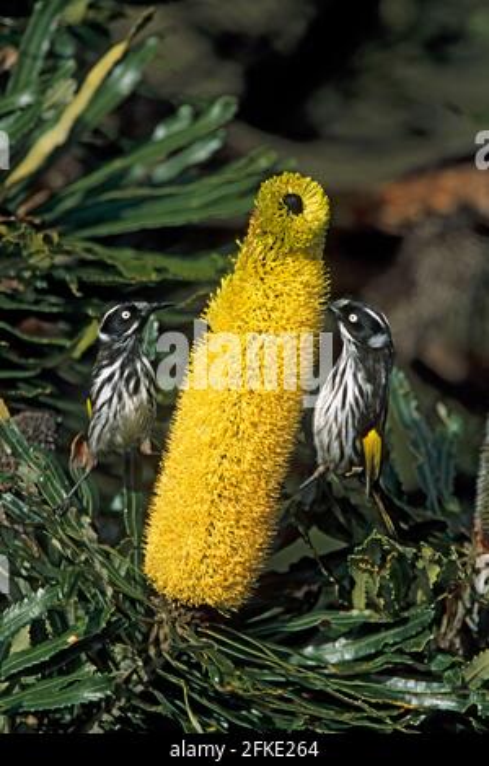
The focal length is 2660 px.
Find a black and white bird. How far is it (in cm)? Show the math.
Pixel: (121, 387)
Opposite edges: (69, 497), (134, 302)
Span in pixels = √((134 − 69)² + (497 − 302)²) = 206 px
Real span ≈ 14.0 cm
Distance = focal length × real span / span in pixels = 2660 × 14.0 / 206 = 180.8 cm
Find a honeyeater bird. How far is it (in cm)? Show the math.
Pixel: (356, 396)
Opposite edges: (364, 303), (387, 525)
Span in pixels = √((387 − 364)² + (525 − 303)²) = 223 px
Real span ≈ 14.9 cm
Distance = focal length × real span / span in pixels = 2660 × 14.9 / 223 = 177.7 cm
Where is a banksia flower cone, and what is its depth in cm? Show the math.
Pixel: (240, 405)
Opposite edges: (188, 603), (302, 176)
Span in pixels = √((302 − 188)² + (603 − 176)²) = 442 px
Real span ≈ 27.5 cm
Distance = focal length × real span / span in pixels = 2660 × 27.5 / 442 = 165.5 cm
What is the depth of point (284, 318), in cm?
161.7
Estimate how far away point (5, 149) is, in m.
2.184
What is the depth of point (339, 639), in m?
1.808
